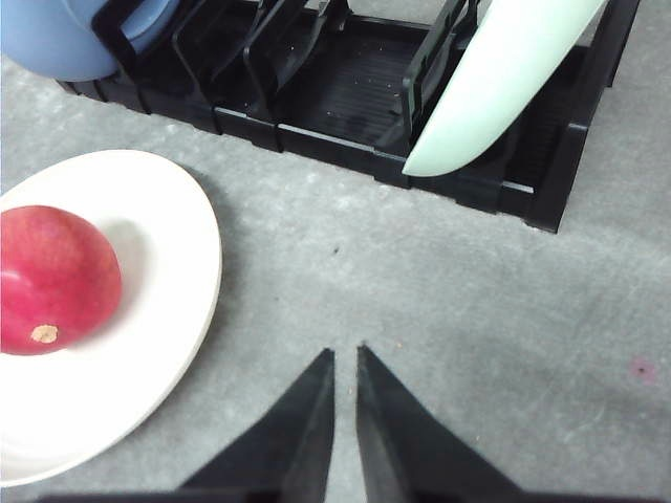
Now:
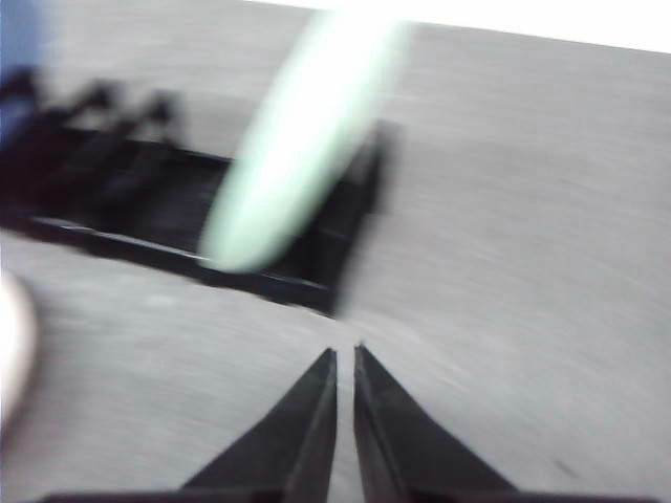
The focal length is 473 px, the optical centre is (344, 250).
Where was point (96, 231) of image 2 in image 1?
[274, 123]
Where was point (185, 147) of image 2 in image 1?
[361, 11]
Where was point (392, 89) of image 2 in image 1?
out of view
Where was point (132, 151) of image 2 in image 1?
[309, 22]
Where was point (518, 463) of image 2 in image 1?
out of view
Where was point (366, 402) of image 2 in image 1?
on the gripper
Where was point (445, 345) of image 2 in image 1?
out of view
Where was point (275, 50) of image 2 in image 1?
out of view
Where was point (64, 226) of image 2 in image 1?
[240, 118]
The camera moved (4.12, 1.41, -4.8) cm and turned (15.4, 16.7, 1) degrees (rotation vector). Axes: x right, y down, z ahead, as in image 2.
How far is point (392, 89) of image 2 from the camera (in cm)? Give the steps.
Same point in image 1: out of view, so can't triangulate
Depth ≈ 50.7 cm
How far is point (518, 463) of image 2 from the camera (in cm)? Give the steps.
Same point in image 1: out of view, so can't triangulate
Depth ≈ 24.8 cm
